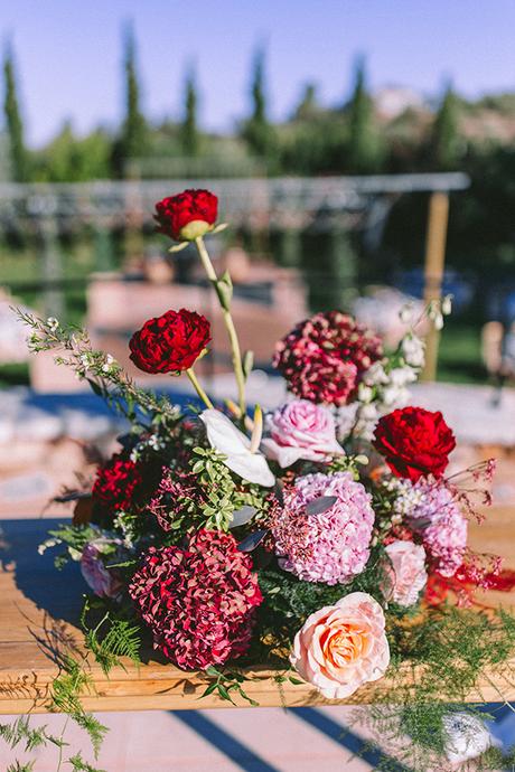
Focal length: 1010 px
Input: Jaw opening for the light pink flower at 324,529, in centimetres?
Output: ~11.7 cm
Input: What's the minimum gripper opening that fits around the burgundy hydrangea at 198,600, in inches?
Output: ~5.4 in
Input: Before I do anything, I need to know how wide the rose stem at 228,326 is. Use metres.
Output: ~0.009 m
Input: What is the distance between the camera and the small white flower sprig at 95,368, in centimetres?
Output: ~111.9 cm
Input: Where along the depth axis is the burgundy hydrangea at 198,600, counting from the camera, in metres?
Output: ~1.050 m
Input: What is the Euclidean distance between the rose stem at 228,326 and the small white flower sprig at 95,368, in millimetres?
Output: ~193 mm
